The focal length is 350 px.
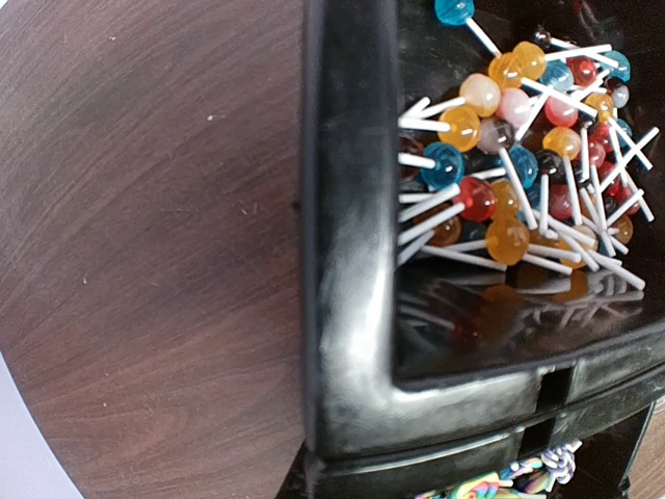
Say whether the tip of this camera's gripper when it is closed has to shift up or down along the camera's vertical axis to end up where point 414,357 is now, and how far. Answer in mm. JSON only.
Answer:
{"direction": "up", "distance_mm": 39}

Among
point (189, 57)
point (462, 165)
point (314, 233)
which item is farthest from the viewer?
point (189, 57)

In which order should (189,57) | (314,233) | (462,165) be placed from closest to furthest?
(314,233)
(462,165)
(189,57)

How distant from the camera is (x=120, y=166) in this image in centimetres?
17.5

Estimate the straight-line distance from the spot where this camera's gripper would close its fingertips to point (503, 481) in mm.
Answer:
89

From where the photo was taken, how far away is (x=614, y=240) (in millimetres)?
117

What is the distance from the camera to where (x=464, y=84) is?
10.2 cm

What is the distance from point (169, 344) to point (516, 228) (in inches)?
7.24

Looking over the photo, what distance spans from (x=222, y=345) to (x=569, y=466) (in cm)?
19.1

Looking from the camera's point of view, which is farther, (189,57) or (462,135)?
(189,57)

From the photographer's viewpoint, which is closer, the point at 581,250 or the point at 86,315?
the point at 581,250

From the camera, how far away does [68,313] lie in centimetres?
18.7

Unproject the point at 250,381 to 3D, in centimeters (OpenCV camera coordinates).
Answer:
(-4.9, 6.6, 18.0)

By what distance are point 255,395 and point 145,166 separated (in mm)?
143

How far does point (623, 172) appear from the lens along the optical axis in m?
0.11

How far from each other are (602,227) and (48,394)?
0.36 m

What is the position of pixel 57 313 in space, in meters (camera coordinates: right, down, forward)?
(-0.199, 0.037, 0.188)

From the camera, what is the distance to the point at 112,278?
182 mm

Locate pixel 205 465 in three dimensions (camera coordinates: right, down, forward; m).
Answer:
(-0.088, 0.132, 0.188)

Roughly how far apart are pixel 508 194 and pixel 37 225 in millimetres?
283

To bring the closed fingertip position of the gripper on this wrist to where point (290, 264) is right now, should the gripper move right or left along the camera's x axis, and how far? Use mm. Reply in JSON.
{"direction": "left", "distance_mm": 26}

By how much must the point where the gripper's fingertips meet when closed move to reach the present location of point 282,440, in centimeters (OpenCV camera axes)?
(-3.5, 5.1, 8.9)

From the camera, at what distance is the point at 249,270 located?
17.5 cm

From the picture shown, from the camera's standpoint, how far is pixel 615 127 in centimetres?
11.1

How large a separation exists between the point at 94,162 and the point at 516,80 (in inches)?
9.07

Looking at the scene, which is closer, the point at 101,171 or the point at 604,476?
the point at 604,476

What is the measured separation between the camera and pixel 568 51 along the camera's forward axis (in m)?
0.11
